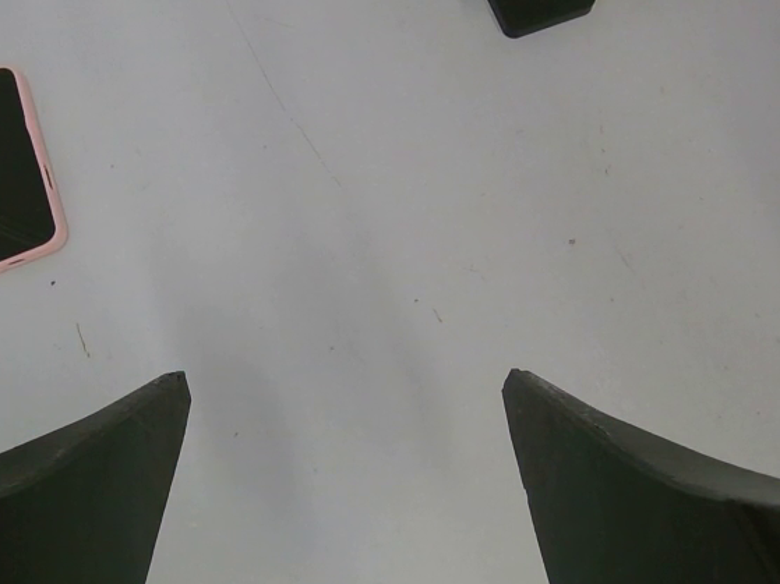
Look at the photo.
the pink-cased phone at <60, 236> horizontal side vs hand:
left
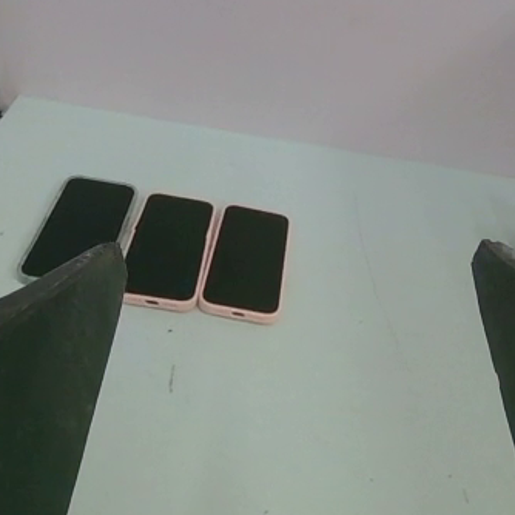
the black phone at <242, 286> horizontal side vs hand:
left
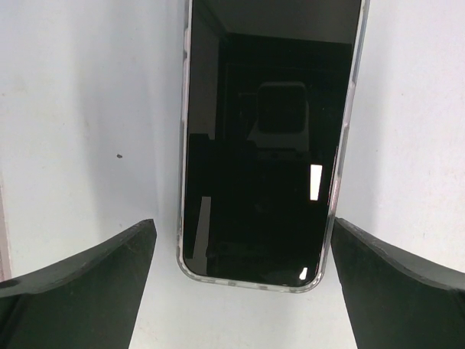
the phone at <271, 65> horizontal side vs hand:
right
